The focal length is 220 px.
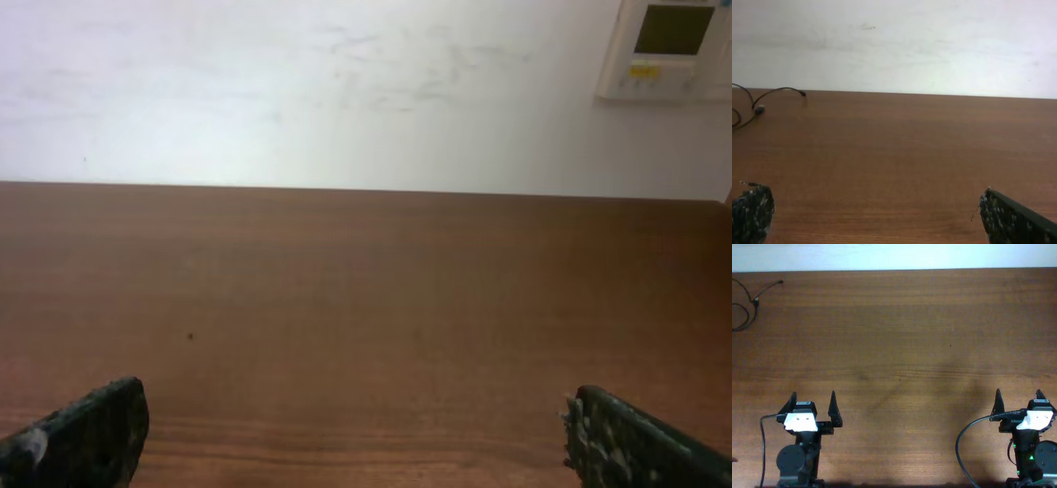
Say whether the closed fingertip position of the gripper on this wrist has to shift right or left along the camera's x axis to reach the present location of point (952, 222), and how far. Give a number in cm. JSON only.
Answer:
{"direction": "right", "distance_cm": 8.0}

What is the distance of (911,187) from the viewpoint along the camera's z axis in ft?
1.07

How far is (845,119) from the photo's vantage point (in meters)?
0.48

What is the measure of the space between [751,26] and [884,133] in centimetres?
43.7

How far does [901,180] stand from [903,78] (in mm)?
347

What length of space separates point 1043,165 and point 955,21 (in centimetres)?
37.1

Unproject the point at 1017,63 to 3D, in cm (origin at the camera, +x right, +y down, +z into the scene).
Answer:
(32.9, -15.7, 60.3)

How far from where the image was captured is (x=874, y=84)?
61.9 centimetres

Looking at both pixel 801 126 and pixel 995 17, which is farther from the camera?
pixel 995 17

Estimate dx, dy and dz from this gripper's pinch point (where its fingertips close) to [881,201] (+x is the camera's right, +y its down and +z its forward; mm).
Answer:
(-11, 75, 205)

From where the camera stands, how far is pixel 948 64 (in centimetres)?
59.8

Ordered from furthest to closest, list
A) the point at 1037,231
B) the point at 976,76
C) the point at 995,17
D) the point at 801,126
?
1. the point at 976,76
2. the point at 995,17
3. the point at 801,126
4. the point at 1037,231

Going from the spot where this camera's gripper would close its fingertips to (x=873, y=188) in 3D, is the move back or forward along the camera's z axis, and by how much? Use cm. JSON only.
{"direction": "forward", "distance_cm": 22.4}

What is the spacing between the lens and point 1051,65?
23.93 inches

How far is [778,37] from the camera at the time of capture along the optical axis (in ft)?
1.78

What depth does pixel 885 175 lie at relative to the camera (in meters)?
0.34

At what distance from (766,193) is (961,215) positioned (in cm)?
26.5

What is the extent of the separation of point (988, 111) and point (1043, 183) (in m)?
0.24

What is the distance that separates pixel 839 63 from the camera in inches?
23.00

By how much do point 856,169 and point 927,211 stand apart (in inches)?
5.03

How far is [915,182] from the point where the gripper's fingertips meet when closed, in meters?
0.25

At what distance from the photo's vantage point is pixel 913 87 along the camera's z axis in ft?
2.06

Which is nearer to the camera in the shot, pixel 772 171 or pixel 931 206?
pixel 931 206

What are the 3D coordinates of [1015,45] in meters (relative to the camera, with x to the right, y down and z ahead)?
(0.310, -0.196, 0.579)

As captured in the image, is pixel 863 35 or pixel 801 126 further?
pixel 863 35

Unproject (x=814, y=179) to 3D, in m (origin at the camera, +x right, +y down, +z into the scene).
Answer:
(-0.122, 0.087, 0.326)

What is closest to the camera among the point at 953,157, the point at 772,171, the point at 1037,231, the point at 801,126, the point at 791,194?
the point at 1037,231
